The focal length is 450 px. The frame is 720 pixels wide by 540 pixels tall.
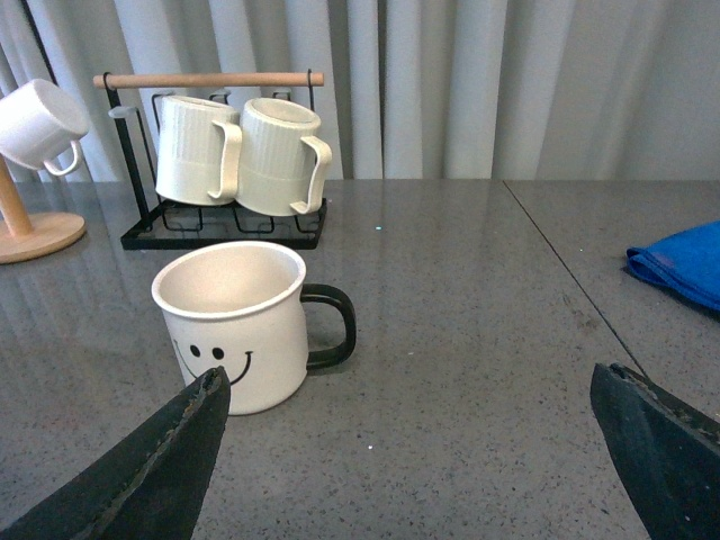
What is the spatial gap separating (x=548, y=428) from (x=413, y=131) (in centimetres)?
51.4

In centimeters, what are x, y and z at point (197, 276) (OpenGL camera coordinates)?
(-11.4, 0.0, -31.2)

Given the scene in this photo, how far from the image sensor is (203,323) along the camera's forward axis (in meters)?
0.254

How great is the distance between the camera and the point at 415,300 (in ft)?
1.340

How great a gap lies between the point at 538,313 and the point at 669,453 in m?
0.327

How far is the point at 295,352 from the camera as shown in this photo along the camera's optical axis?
11.70 inches

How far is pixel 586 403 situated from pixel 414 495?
13.8 centimetres

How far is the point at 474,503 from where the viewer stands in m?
0.240

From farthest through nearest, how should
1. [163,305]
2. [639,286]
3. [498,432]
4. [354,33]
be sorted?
[354,33] > [639,286] > [498,432] > [163,305]

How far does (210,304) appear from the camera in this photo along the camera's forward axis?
1.070 feet

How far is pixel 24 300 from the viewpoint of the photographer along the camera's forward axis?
1.381 ft

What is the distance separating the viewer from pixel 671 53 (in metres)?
0.639

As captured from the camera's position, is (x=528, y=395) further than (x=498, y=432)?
Yes

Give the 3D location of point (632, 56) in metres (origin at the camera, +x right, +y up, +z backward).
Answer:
(0.392, 0.316, -0.639)

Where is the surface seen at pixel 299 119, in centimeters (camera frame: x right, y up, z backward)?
(-5.8, 14.9, -42.6)

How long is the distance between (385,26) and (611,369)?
644 mm

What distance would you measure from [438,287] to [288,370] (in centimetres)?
18.6

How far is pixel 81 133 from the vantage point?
47.9cm

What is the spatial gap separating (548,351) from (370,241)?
9.42 inches

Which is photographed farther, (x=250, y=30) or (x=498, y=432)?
(x=250, y=30)

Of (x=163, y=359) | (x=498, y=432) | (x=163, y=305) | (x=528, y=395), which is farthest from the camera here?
(x=163, y=359)

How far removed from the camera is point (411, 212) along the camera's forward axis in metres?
0.591

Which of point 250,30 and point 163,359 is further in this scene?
point 250,30
